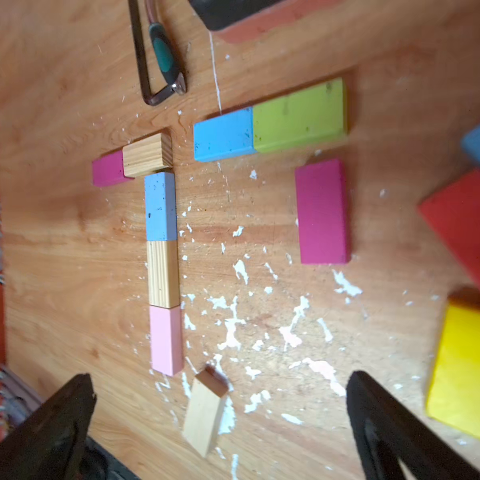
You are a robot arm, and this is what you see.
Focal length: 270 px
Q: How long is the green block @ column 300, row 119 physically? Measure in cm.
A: 6.2 centimetres
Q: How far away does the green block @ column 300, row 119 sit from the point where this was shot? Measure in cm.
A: 17.7 centimetres
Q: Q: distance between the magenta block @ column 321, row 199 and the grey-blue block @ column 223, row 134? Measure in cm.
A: 9.3 centimetres
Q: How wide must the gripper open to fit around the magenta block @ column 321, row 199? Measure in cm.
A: 2.9 centimetres
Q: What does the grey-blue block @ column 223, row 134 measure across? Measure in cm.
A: 3.2 centimetres
